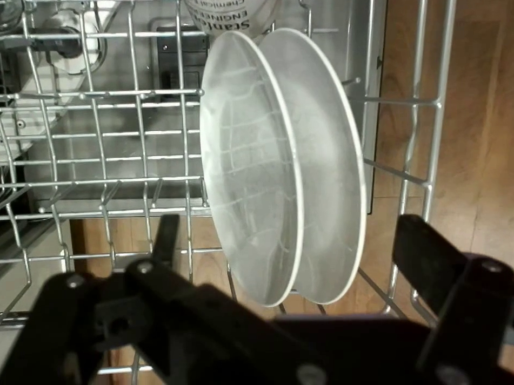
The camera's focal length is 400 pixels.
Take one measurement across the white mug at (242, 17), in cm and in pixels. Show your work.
Real size ≈ 7.0 cm
Edge pixels: (192, 17), (275, 17)
Apparent size = 275 - 192 = 83 px
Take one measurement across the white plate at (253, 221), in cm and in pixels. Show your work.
Real size ≈ 18.7 cm
Edge pixels: (227, 32), (275, 304)
Apparent size = sqrt((275 - 227)^2 + (304 - 32)^2) = 276 px
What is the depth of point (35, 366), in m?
0.08
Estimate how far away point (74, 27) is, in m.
0.38
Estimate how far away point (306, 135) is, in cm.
26.1
